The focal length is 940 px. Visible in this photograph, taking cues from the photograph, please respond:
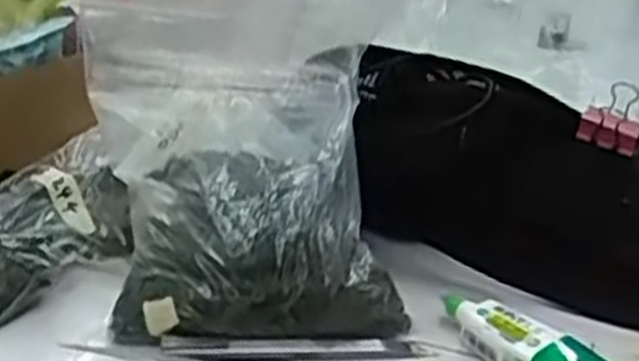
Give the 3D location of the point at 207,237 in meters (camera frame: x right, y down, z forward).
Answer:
(-0.055, 0.028, 0.466)

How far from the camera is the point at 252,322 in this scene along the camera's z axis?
465 millimetres

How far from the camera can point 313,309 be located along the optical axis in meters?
0.470

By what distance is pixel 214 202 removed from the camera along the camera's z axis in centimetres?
47.0

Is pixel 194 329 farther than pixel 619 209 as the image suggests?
No

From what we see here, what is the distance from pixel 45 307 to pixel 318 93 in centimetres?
18.5

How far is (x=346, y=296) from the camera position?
0.474m

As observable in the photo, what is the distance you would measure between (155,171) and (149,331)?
90 millimetres

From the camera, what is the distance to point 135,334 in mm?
465

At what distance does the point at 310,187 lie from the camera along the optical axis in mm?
476

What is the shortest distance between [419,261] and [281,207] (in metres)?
0.124

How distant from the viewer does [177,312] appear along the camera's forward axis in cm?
46.4

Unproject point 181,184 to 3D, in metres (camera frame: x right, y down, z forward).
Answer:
(-0.070, 0.002, 0.480)

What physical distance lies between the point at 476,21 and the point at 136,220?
412mm

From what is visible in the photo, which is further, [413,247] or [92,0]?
[413,247]

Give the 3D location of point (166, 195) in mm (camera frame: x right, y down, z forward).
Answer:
(-78, 8, 482)

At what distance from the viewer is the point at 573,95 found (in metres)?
0.830

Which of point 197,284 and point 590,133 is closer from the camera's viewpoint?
point 197,284

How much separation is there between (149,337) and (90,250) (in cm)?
6.7

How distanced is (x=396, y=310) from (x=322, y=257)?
0.051m

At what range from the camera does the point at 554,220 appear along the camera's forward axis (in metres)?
0.517
